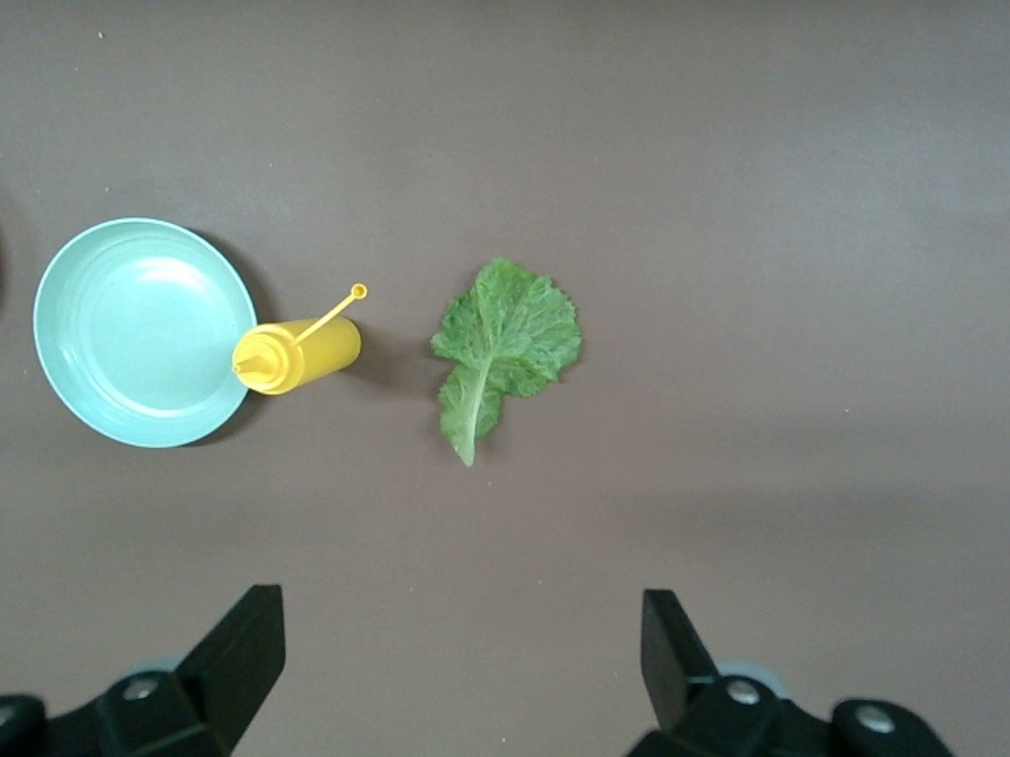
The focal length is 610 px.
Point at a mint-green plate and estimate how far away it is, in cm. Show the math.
Location: (145, 311)
Edges: (127, 444), (157, 221)
Size in pixels = √((157 − 127)² + (444 − 221)²) = 225 px
Actual size ≈ 19.9 cm
Depth = focal length × actual size / size in pixels = 610 × 19.9 / 225 = 54.0 cm
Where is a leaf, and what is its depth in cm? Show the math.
Location: (510, 335)
Edges: (441, 403), (556, 288)
Size in pixels = √((556 − 441)² + (403 − 288)²) = 163 px
Actual size ≈ 14.0 cm
Depth = focal length × actual size / size in pixels = 610 × 14.0 / 163 = 52.4 cm
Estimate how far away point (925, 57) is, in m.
0.492
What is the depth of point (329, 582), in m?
0.579
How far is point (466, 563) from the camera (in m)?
0.571
